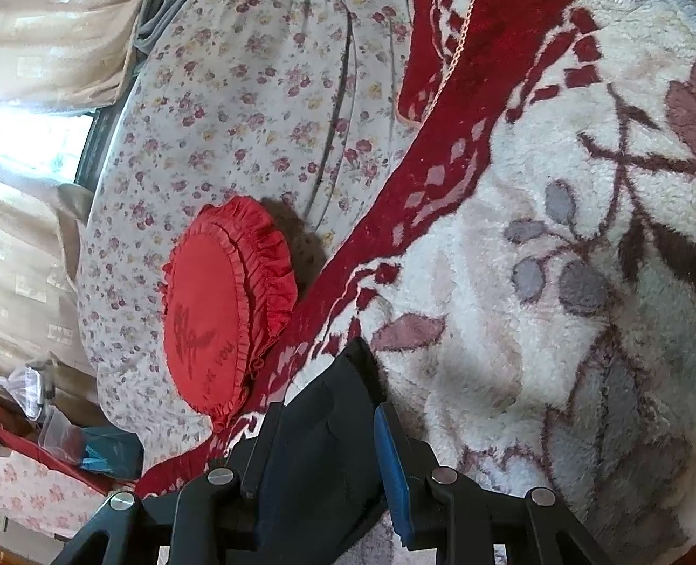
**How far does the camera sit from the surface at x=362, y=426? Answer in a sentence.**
The distance from the camera to the surface at x=362, y=426 comes out to 7.0 inches.

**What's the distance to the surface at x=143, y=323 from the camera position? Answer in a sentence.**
The z-distance from the camera to the surface at x=143, y=323 is 29.2 inches.

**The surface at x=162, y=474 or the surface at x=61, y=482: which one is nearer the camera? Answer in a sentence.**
Looking at the surface at x=162, y=474 and the surface at x=61, y=482, the camera sits closer to the surface at x=162, y=474.

